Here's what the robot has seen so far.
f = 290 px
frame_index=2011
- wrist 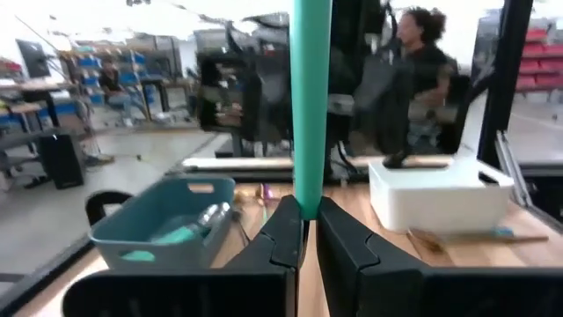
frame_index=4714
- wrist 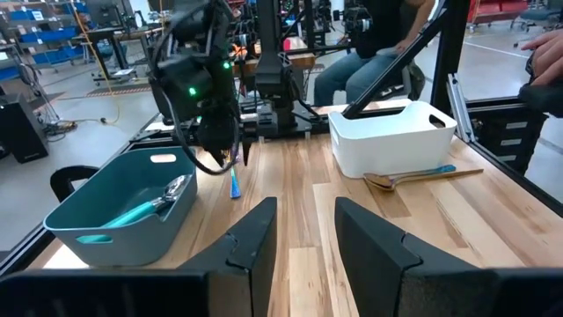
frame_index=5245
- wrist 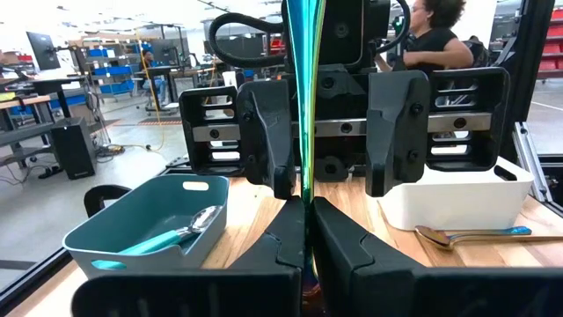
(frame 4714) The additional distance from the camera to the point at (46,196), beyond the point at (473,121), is 161.3 cm.
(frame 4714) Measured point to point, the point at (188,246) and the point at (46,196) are 258.7 cm apart.
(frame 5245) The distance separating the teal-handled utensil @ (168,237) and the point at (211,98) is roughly 28.5 cm.
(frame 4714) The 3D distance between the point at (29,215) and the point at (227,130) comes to 246.0 cm.
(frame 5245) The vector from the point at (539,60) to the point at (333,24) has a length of 54.1 cm.
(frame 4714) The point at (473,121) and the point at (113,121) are 394.2 cm apart.
